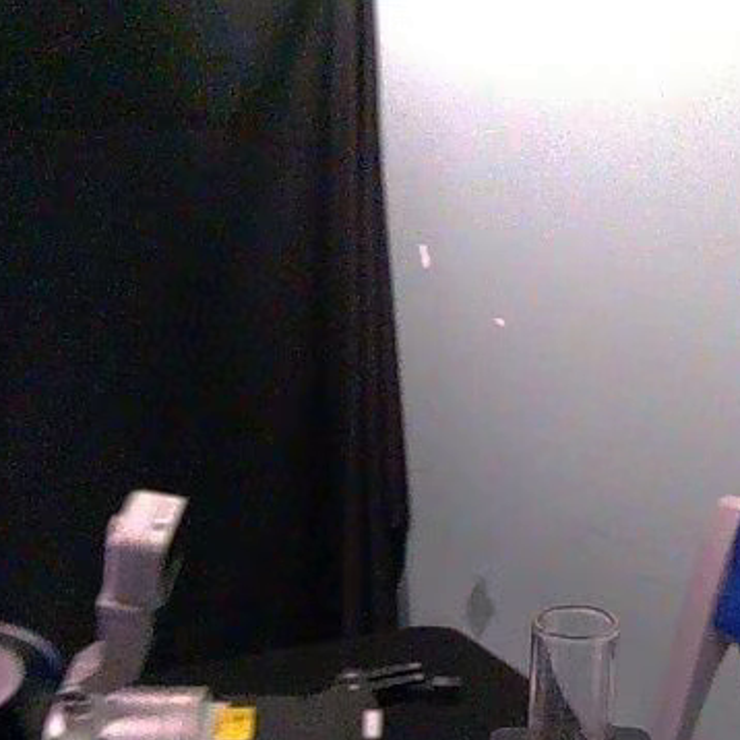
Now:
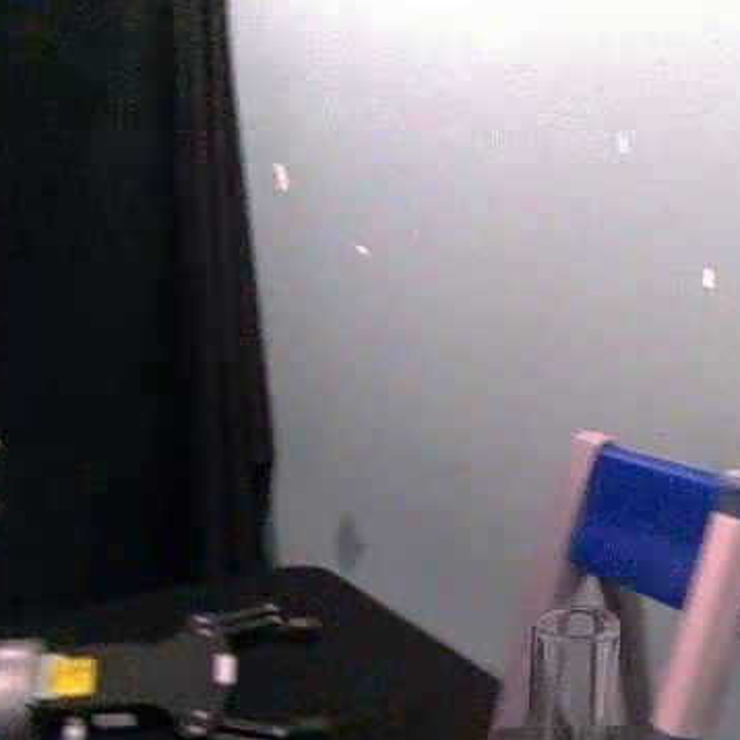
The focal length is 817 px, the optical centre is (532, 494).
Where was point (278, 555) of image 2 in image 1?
[410, 615]
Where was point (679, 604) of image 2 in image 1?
out of view
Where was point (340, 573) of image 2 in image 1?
[470, 635]
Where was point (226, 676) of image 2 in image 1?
[373, 731]
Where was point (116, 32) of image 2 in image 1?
[283, 134]
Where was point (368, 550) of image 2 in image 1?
[500, 613]
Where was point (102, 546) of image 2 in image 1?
[249, 602]
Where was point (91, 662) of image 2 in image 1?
[252, 711]
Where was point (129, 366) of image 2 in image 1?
[280, 434]
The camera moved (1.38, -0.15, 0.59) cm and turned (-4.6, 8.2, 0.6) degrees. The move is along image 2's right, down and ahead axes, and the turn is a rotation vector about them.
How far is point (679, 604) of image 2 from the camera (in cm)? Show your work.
Same point in image 1: out of view, so can't triangulate
Depth ≈ 39.9 cm
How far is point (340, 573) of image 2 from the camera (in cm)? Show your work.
Same point in image 1: (470, 635)
Lens distortion: small
Corrected for the turn = (470, 635) rotated by (4.6, -8.2, -0.6) degrees = (353, 572)
Parallax in x = 353 - 340 = 13 px
Pixels from centre = 353 - 532 = -179 px
Depth = (focal length · move right - pixels from centre · move ahead) / parallax = (817 · 1.38 - (-179) · 0.59) / 13 = (1127.46 - (-105.61)) / 13 = 1233.07 / 13 = 94.9 cm
